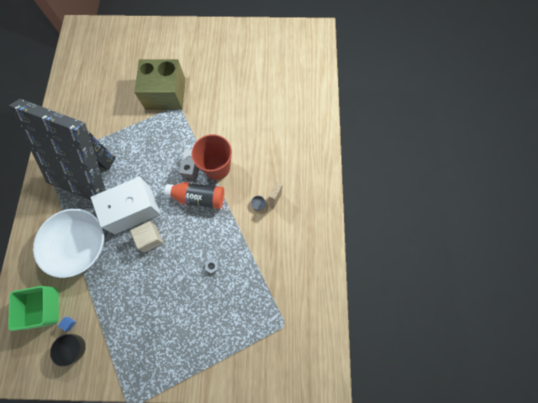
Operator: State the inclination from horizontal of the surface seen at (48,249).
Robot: 43°
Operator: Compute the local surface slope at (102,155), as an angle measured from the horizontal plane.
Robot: 90°
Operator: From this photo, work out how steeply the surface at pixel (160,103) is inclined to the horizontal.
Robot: 90°
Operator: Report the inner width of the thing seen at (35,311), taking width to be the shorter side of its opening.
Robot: 6.3cm
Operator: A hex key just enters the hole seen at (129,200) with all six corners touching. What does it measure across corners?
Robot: 1.8cm
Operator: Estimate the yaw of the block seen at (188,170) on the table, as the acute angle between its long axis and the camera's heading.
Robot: 9°
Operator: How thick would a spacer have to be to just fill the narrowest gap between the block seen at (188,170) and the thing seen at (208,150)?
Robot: 1.5cm
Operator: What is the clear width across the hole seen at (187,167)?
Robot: 1.6cm
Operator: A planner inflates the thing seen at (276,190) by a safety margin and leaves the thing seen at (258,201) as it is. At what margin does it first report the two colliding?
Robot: 0.7cm
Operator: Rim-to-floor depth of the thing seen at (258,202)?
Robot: 1.0cm
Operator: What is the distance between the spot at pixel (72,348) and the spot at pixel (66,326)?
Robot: 4.6cm
